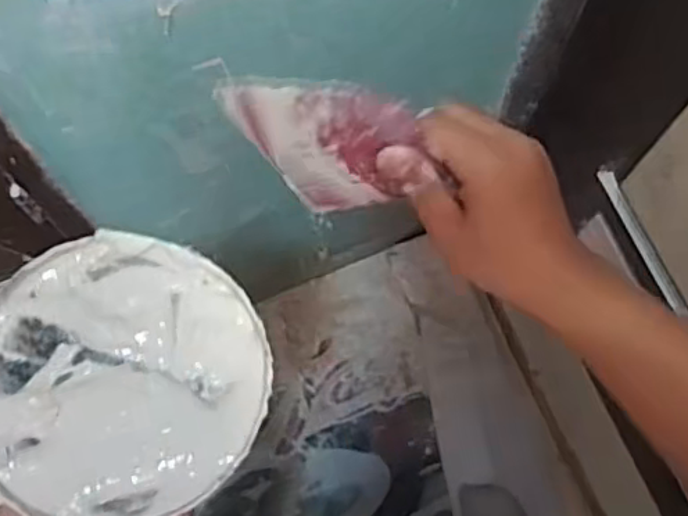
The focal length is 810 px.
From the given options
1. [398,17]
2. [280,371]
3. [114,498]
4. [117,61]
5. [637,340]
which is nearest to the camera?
[114,498]

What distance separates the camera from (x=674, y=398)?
0.44 m

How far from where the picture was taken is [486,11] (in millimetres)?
893

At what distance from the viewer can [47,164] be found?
0.83 meters

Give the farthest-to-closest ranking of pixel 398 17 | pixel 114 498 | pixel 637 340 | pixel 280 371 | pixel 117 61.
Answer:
pixel 280 371 → pixel 398 17 → pixel 117 61 → pixel 637 340 → pixel 114 498

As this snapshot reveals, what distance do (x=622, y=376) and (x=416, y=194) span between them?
0.506ft

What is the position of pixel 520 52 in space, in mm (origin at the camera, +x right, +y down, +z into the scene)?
(218, -254, 997)

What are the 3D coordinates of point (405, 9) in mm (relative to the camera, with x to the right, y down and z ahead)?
(62, -251, 816)

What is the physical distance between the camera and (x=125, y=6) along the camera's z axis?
0.65 meters

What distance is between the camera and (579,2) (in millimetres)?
855

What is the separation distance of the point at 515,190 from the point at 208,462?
0.22 meters

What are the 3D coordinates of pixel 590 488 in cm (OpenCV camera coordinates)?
(42.4, 39.8, 139.8)

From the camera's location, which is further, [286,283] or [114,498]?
[286,283]

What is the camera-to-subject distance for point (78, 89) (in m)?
0.73

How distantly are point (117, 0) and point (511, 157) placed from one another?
0.36m

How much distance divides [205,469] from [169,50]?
0.45 metres

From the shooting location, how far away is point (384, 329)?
59.50 inches

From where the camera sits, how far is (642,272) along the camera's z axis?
3.668 feet

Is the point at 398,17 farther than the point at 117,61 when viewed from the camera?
Yes

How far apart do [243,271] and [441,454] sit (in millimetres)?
489

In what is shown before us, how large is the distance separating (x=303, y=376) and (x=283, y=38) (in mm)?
838

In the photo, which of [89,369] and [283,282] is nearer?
[89,369]

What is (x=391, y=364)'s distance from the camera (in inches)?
59.16
